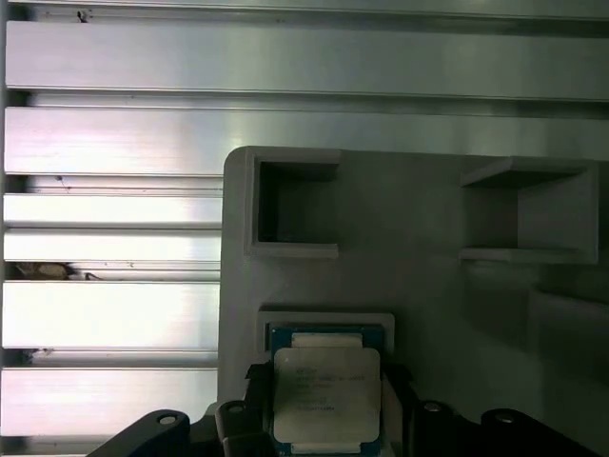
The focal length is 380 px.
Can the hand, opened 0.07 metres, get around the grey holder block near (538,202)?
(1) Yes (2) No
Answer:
1
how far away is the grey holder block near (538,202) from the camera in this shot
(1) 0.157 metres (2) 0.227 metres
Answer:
1
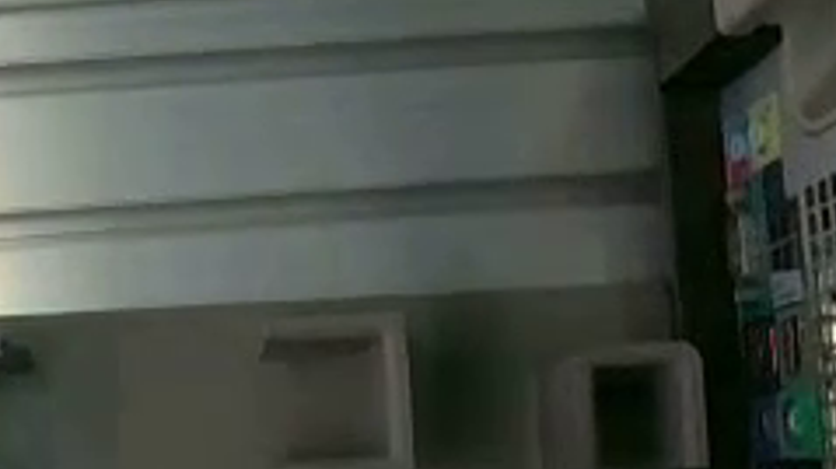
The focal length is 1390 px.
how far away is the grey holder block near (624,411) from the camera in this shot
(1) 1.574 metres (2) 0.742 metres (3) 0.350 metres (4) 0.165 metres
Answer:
3
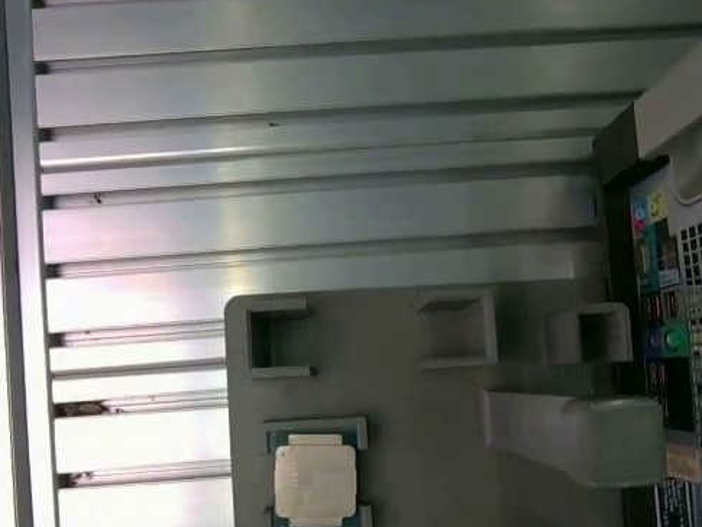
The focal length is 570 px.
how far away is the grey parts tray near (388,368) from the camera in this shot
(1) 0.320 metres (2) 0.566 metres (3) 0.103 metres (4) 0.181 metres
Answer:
1
